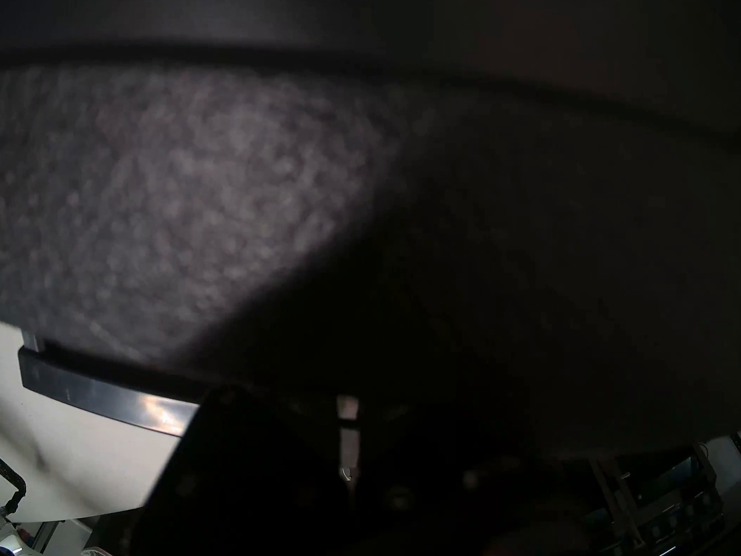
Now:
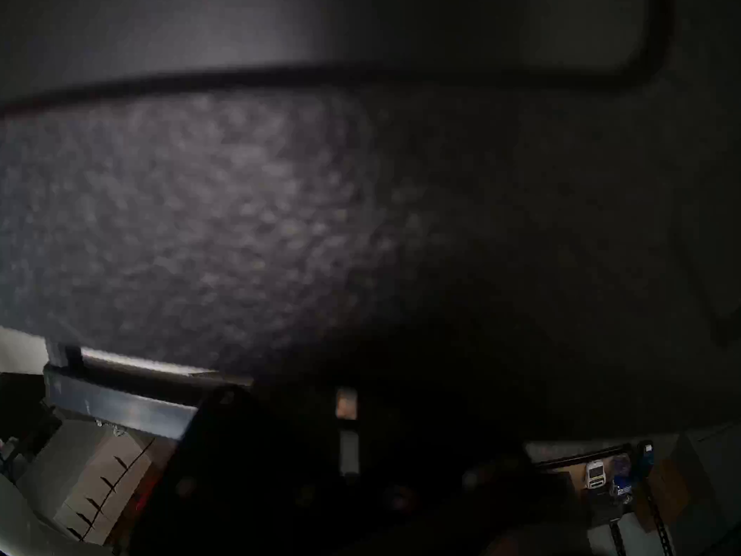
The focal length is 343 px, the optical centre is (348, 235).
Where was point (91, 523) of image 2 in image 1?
out of view
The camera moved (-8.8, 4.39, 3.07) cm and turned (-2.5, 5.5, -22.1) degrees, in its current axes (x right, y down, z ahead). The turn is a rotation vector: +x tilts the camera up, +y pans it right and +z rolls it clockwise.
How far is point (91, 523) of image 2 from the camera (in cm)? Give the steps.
In image 1: out of view, so can't triangulate
Depth by eye ≈ 147.1 cm
